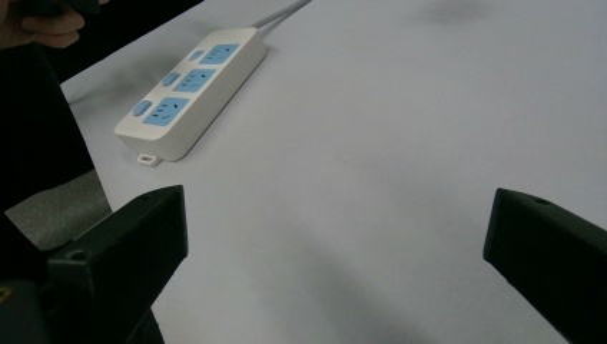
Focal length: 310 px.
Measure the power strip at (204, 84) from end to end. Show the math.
Real span ~ 16.6 cm
Edge pixels: (137, 152), (258, 32)
Span in pixels = sqrt((258 - 137)**2 + (152 - 32)**2) = 170 px
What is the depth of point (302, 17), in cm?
36.8
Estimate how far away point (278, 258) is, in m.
0.18
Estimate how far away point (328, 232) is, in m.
0.18
